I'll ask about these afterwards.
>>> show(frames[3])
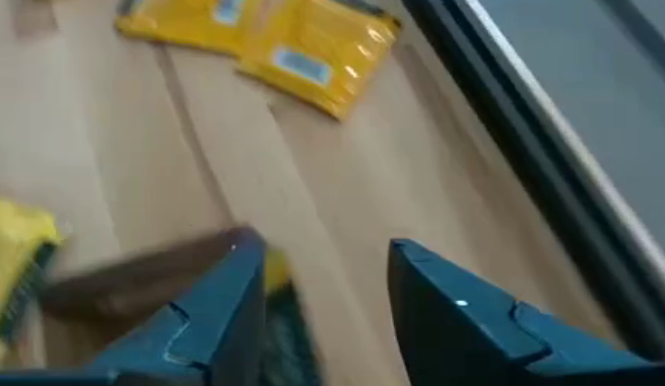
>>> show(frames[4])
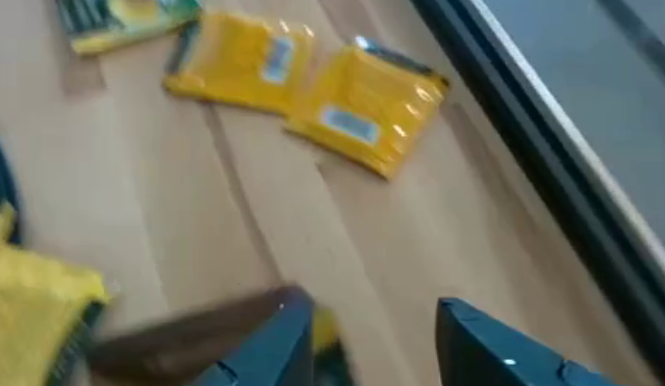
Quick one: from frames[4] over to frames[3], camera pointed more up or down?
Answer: Down.
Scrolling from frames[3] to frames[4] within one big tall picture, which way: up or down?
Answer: Up.
